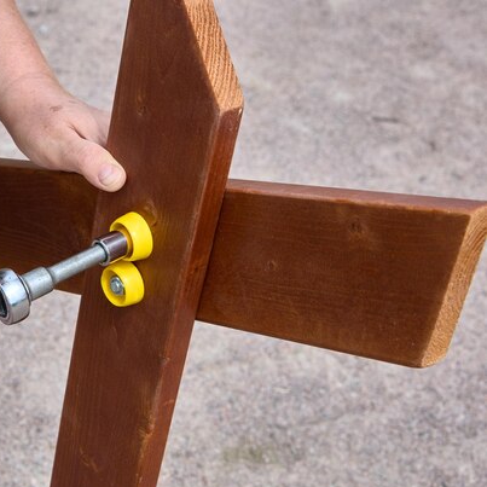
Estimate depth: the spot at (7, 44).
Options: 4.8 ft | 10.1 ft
4.8 ft
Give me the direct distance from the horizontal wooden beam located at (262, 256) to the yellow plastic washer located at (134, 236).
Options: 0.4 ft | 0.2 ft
0.4 ft
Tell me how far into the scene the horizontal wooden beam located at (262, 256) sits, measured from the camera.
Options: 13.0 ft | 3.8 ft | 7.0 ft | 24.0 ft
3.8 ft
